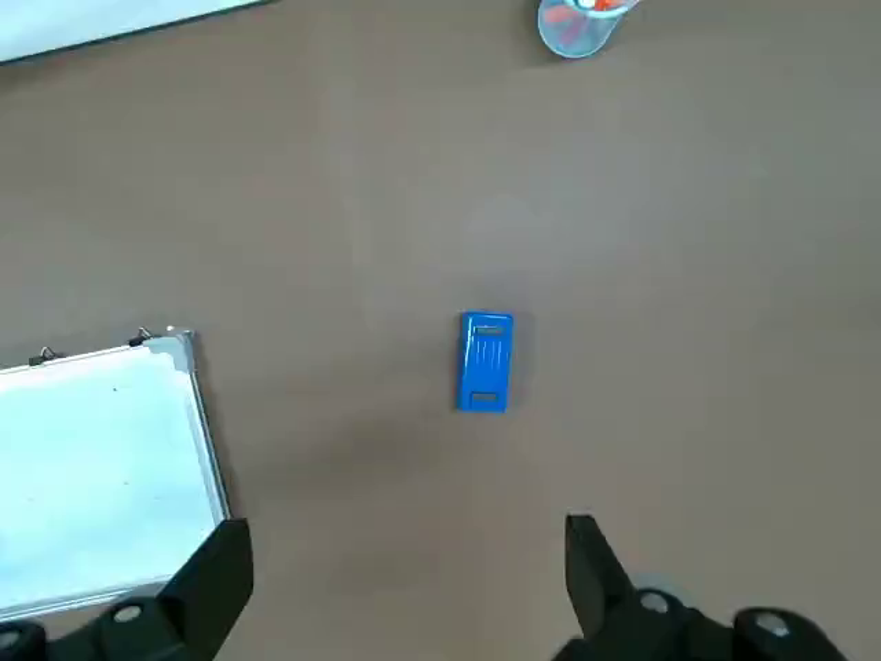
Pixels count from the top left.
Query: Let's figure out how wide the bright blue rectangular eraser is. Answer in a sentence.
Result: A grasp on the bright blue rectangular eraser requires a jaw opening of about 2.1 in.
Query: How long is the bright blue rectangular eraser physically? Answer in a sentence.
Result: The estimate for the length of the bright blue rectangular eraser is 4.2 in.
